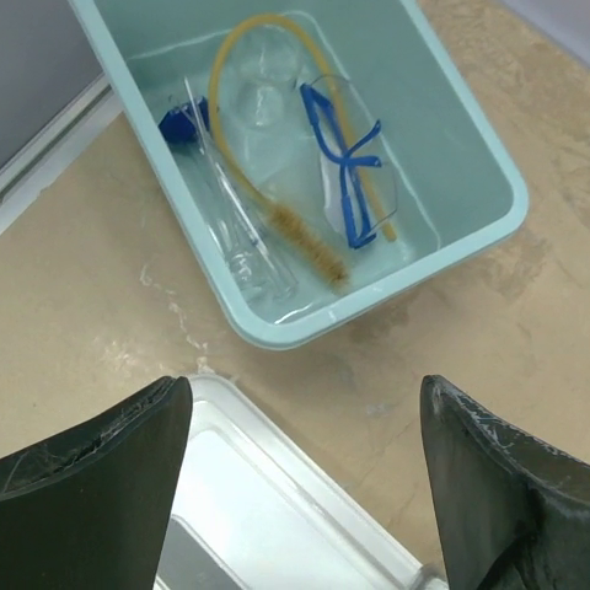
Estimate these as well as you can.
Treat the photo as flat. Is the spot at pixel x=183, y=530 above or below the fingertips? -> below
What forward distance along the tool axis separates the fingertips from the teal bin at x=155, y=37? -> 35 cm
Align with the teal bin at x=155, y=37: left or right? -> left
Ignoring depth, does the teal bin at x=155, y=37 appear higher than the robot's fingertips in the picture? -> yes
